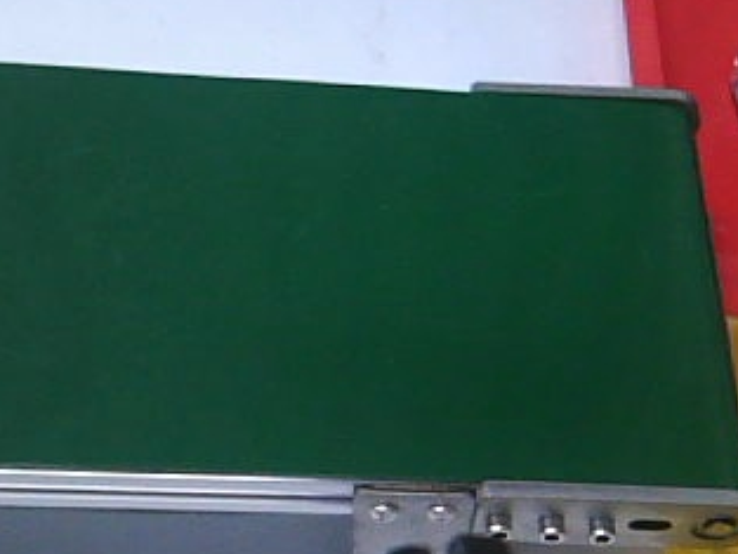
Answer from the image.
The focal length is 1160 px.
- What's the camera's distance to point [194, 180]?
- about 36.9 centimetres
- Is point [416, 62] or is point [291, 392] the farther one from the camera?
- point [416, 62]
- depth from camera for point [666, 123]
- about 38.8 centimetres
